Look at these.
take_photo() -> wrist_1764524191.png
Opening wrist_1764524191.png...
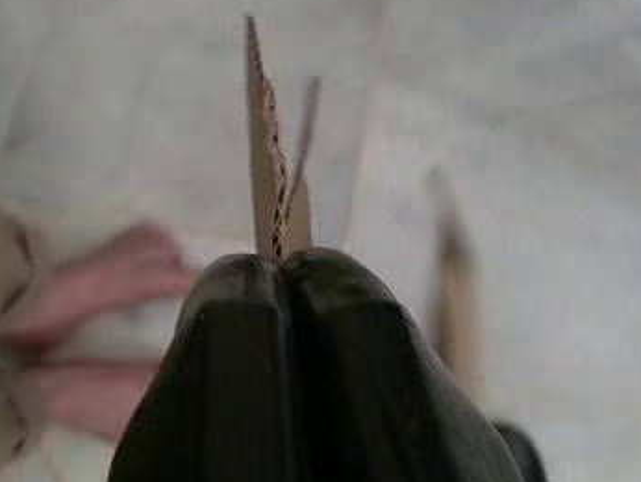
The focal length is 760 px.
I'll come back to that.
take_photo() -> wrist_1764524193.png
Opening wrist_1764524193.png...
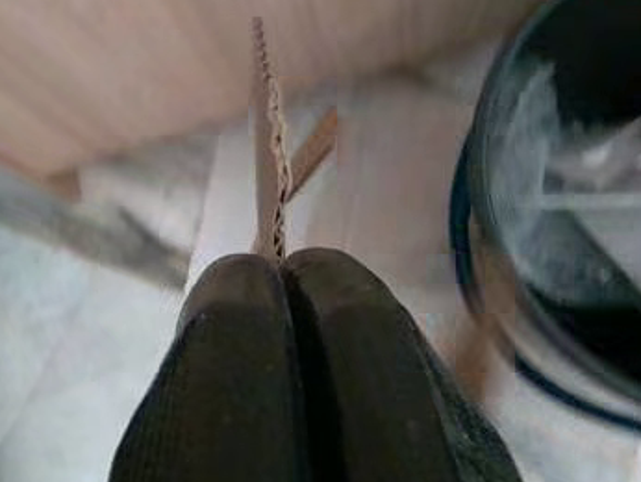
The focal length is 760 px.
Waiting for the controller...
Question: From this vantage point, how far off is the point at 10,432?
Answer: 75.5 centimetres

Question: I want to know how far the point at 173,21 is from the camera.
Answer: 47.7 centimetres

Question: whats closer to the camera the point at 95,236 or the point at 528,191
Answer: The point at 528,191

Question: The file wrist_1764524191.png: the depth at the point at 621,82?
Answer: 67.1 centimetres

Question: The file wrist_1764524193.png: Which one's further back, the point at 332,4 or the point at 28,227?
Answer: The point at 28,227

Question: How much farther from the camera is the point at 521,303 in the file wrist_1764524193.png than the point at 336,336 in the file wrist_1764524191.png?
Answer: 36.1 centimetres

